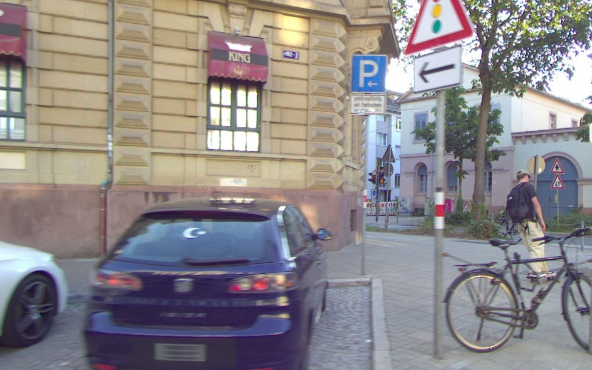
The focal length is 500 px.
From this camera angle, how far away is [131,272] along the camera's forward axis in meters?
3.61

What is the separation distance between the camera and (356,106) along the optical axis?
818 centimetres

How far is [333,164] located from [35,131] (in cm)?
577

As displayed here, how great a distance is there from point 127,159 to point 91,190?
845 mm

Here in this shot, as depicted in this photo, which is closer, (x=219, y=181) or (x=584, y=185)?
(x=219, y=181)

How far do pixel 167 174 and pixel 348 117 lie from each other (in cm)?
502

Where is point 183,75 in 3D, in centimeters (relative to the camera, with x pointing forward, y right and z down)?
(1039, -221, -209)

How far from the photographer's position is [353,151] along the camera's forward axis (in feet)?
45.6

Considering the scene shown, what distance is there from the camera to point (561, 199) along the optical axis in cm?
2952

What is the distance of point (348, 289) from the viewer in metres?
7.25

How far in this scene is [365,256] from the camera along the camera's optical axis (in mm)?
9432

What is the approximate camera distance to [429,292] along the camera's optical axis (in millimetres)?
6470

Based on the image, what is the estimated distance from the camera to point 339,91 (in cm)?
1147

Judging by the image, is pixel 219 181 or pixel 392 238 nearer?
pixel 219 181

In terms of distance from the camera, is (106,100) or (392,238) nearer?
(106,100)

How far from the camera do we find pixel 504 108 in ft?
105

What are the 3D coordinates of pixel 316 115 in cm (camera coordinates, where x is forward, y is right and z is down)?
(1102, 46, -144)

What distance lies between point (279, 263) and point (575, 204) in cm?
3024

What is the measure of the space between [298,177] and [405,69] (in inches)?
268

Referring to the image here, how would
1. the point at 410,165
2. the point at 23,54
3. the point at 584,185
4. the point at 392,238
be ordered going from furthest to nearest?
the point at 410,165 → the point at 584,185 → the point at 392,238 → the point at 23,54

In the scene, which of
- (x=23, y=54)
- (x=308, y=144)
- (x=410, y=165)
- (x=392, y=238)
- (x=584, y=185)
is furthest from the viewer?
(x=410, y=165)

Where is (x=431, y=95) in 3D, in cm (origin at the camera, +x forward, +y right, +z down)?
(421, 116, -73)

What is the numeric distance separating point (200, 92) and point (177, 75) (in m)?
0.56
